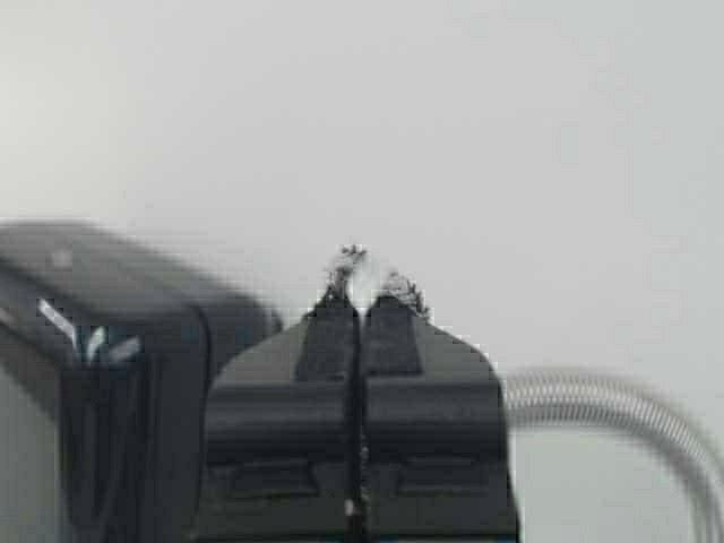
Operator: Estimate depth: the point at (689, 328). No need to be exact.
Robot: 14 in
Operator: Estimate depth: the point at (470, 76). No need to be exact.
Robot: 16 in
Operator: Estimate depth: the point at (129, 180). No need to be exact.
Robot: 26 in
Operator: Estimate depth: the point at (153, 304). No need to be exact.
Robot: 20 in
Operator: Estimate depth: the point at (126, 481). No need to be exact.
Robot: 19 in
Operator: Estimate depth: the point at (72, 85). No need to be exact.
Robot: 28 in
